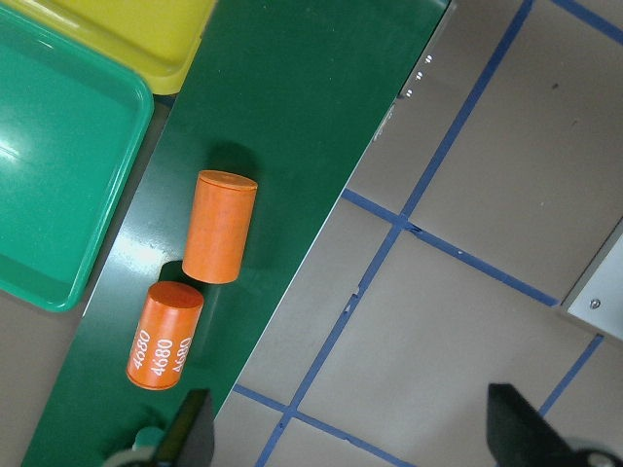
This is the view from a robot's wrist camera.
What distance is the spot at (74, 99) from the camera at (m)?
0.411 m

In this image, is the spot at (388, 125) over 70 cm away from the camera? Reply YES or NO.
NO

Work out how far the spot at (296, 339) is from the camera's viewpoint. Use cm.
48.0 cm

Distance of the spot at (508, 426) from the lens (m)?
0.129 m

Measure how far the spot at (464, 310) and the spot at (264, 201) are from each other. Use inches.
9.6 in

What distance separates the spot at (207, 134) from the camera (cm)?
35.8 cm

